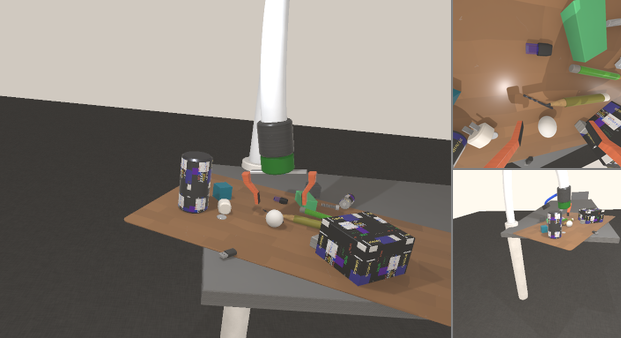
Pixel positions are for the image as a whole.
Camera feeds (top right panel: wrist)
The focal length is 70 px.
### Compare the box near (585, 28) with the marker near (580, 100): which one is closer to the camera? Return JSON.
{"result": "box"}

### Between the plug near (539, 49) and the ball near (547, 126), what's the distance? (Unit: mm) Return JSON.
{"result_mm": 123}

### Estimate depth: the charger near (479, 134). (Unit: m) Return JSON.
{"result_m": 0.106}

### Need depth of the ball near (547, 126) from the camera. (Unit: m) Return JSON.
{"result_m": 0.123}

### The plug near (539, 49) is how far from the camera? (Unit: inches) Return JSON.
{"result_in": 3.4}

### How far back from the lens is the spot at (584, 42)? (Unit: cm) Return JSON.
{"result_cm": 8.1}

